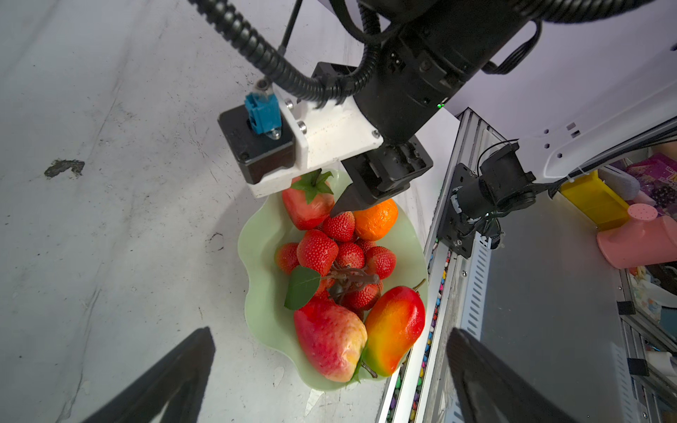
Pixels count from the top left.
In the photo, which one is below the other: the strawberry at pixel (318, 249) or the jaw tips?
the jaw tips
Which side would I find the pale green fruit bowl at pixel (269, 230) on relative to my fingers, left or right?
left
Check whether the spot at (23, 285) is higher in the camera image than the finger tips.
yes
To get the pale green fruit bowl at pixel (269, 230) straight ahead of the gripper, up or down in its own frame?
down
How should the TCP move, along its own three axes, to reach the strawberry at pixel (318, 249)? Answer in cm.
left: 1.1; down: 4.5; forward: 12.4
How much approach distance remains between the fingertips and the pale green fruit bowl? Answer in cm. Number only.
16.9
